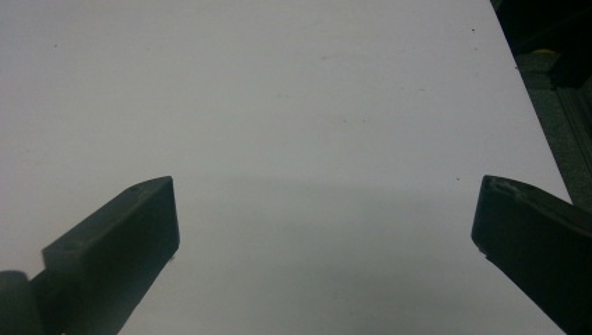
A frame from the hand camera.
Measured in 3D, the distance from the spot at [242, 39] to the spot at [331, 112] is 0.12 m.
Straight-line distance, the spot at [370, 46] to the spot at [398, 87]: 0.05 m.
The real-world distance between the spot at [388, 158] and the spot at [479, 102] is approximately 0.08 m.
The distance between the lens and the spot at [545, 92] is 1.05 m.
